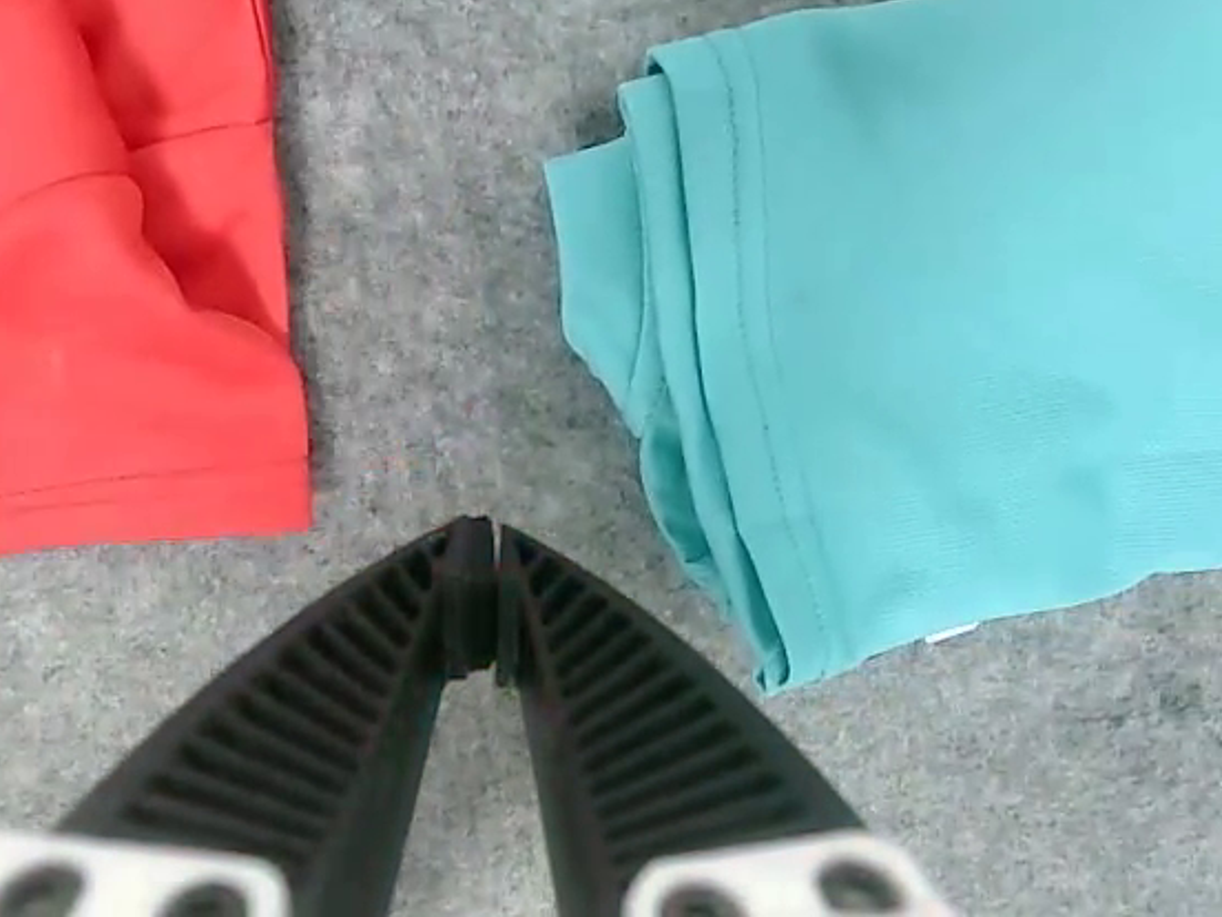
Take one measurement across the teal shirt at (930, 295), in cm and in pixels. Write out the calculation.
Physical span: about 14.1 cm
Edge pixels: (883, 2), (982, 619)
Span in pixels = sqrt((982 - 883)^2 + (619 - 2)^2) = 625 px
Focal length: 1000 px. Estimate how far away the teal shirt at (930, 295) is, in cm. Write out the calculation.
Distance = focal length * physical span / span in pixels = 1000 * 14.1 / 625 = 22.6 cm
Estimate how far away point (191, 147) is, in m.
0.24
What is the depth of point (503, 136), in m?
0.24
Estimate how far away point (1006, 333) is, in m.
0.23
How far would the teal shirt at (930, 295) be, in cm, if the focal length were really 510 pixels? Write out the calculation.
Distance = focal length * physical span / span in pixels = 510 * 14.1 / 625 = 11.5 cm
